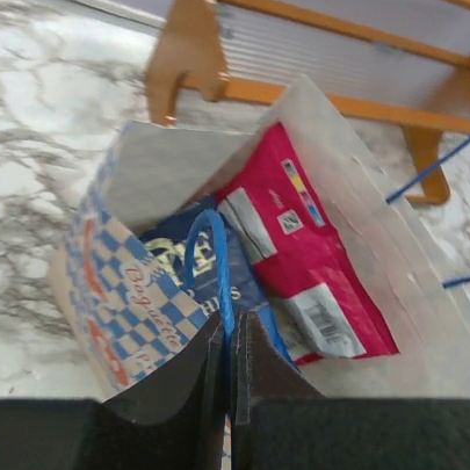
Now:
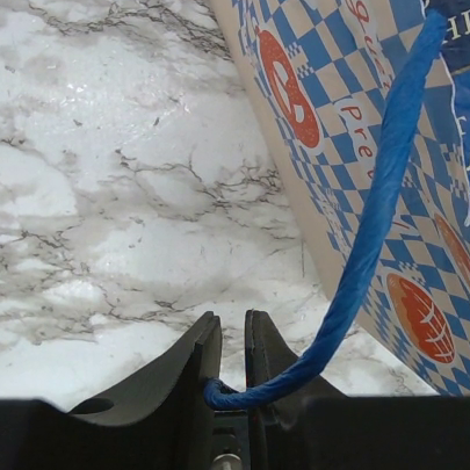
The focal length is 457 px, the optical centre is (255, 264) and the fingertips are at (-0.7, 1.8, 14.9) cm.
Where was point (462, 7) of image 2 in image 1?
[212, 295]
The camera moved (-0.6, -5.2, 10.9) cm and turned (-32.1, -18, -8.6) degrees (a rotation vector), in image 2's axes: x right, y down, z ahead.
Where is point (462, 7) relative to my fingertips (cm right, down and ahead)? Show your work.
Same point in image 1: (212, 295)
Lens distortion: small
Without the rotation = (212, 295) rotated by (32.1, 18, 8.6) degrees = (382, 19)
Disparity in x = 382 - 462 = -80 px
Pixels from centre = 382 - 255 = 127 px
Depth = (focal length * move right - pixels from centre * move ahead) / disparity = (457 * (-0.6) - 127 * 10.9) / (-80) = (-274.2 - 1384.3) / (-80) = -1658.5 / (-80) = 20.7 cm
Right of the camera ~ 9.5 cm
Down from the camera ~ -11.9 cm
From the fingertips = (right, down, depth) - fingertips = (9.5, -11.9, 20.7) - (-0.7, 1.8, 14.9) = (10.2, -13.7, 5.8) cm
Is that point where the fingertips would close? no
